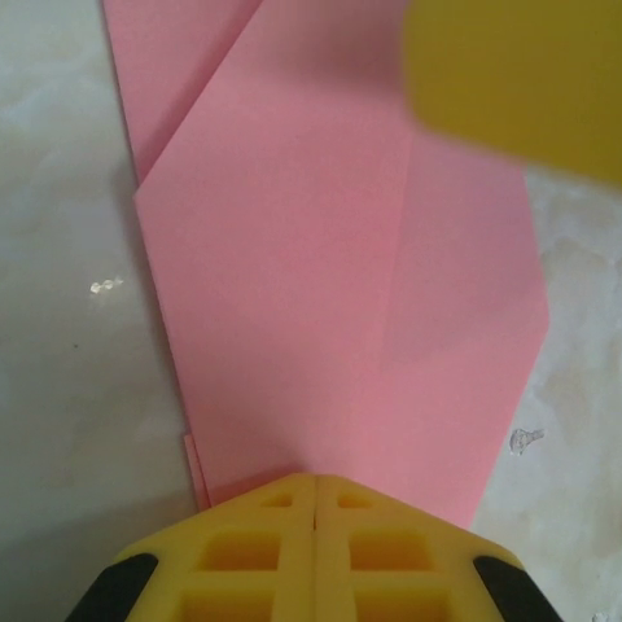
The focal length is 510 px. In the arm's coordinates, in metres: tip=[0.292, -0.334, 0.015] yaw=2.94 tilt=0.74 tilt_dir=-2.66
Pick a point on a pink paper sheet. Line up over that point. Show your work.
Pink paper sheet: pixel (344, 262)
Spot straight below the gripper: (308, 497)
Gap right in the picture: about 0.008 m
Gap up in the picture: about 0.045 m
Picture right, in the arm's axes = (cos(yaw), sin(yaw)) = (cos(2.94), sin(2.94)) = (-0.980, 0.200)
Picture up, in the arm's axes = (-sin(yaw), cos(yaw)) = (-0.200, -0.980)
Move = gap right * picture right + gap up * picture up = 0.008 * (-0.980, 0.200) + 0.045 * (-0.200, -0.980) = (-0.017, -0.043) m
Target = tip + move = (0.292, -0.334) + (-0.017, -0.043) = (0.275, -0.377) m
Distance to move = sqrt((-0.017)^2 + (-0.043)^2) = 0.046 m
Lined up before moving (within 0.02 m)? 0.046 >= 0.02, so no
